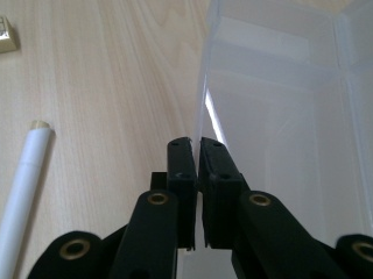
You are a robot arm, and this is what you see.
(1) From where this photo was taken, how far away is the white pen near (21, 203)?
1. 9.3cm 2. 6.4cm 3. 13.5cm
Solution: 3
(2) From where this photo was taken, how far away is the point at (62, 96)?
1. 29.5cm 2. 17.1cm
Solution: 2
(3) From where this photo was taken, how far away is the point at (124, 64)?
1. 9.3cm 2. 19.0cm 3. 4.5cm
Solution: 2
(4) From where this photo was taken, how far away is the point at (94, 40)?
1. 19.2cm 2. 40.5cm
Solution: 1
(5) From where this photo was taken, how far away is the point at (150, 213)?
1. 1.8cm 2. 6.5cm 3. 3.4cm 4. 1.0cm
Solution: 2
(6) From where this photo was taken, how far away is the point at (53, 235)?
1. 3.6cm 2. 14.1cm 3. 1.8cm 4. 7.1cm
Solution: 2
